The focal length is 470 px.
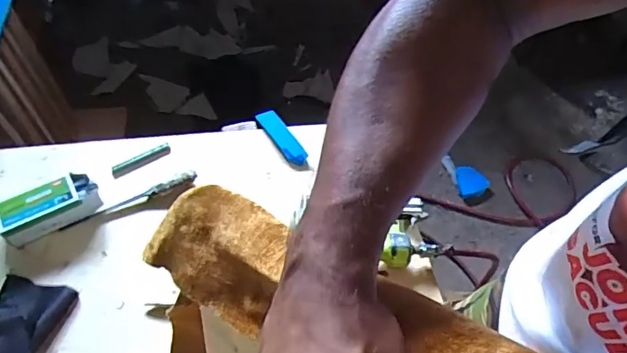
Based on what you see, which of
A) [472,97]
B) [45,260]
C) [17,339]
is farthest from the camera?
[45,260]

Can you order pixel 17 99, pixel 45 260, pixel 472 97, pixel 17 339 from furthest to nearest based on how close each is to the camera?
pixel 17 99, pixel 45 260, pixel 17 339, pixel 472 97

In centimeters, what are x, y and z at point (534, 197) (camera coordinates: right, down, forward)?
(67.2, 6.3, 143.3)

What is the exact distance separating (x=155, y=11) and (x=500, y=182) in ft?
4.80

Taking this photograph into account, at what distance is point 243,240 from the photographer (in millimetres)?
353

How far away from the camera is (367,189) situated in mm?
254

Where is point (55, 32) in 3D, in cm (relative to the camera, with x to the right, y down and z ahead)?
(-96.9, -54.2, 177.5)

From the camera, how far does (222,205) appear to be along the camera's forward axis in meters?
0.38

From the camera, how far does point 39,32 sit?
1748mm

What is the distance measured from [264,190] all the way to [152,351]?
1.040 feet

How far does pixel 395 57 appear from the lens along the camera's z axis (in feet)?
0.90

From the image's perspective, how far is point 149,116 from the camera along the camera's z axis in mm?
1500

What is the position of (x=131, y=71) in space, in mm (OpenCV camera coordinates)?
(-621, -358, 1613)

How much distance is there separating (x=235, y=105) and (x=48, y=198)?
939 mm

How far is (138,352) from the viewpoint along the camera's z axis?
0.67 metres

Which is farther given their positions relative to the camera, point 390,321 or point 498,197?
point 498,197

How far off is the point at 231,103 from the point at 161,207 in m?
0.89

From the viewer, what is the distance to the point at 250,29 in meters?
1.75

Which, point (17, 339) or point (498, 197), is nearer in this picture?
point (17, 339)

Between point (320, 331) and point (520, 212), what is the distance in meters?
1.34

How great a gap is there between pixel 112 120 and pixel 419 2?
4.558 feet

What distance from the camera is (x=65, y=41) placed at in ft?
5.92
